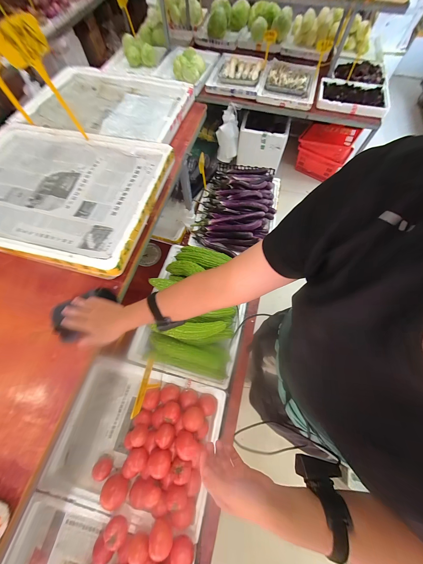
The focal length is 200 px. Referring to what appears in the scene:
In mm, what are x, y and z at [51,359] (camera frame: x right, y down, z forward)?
(-385, 185, 471)

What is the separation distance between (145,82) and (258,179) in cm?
68.7

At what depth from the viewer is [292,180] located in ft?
6.646

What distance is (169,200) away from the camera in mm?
1181

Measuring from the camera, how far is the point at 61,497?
67.1cm

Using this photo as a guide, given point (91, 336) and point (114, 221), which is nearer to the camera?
point (91, 336)

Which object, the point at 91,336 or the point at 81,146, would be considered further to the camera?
the point at 81,146

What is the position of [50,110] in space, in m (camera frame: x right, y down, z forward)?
(-0.665, -0.706, 0.807)

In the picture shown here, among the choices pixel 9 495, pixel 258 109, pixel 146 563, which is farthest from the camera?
pixel 258 109

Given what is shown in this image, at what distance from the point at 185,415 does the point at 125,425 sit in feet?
0.807

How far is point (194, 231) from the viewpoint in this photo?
1.075m

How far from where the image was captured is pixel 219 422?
73.7 cm

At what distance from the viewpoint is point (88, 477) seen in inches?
27.65

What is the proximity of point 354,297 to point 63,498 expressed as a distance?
108.2cm

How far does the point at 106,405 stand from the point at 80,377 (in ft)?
1.497

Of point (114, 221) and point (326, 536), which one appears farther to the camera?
point (114, 221)

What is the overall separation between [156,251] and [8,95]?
2.355ft

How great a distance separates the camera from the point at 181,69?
64.22 inches

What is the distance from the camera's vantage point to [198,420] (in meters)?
0.693

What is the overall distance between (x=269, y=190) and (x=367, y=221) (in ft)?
3.600

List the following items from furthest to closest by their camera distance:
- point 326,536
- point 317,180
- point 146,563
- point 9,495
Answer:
point 317,180 > point 146,563 > point 9,495 > point 326,536

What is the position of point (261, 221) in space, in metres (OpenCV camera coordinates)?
(0.257, -0.309, 1.004)

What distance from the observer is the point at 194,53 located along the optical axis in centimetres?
155.9
